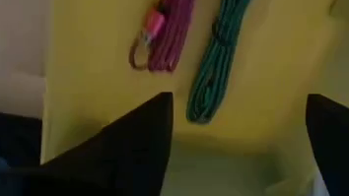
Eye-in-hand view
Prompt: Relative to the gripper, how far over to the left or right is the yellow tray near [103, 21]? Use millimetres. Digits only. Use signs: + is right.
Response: -88

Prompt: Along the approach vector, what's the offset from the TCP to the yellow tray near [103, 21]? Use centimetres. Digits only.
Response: 11.8

